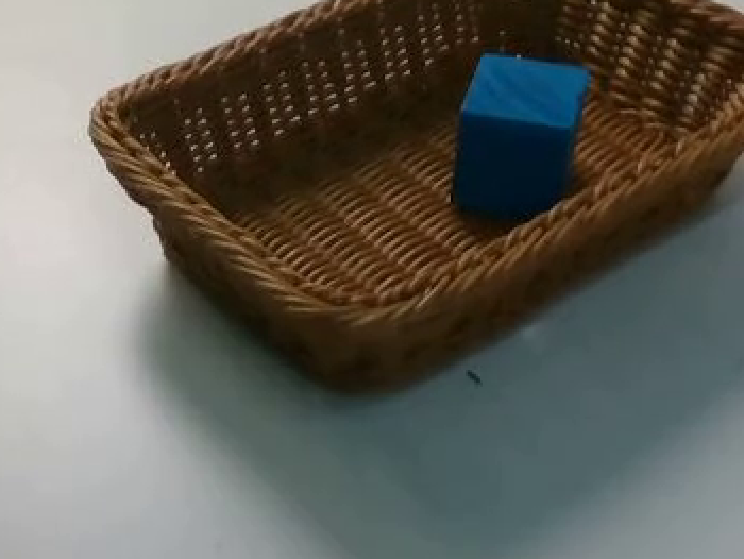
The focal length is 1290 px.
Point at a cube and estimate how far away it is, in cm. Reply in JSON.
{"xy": [519, 130], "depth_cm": 57.0}
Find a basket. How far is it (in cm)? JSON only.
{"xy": [449, 156], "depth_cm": 64.2}
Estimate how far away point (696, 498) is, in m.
0.503
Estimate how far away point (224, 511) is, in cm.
49.9
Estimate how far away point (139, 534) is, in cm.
49.1
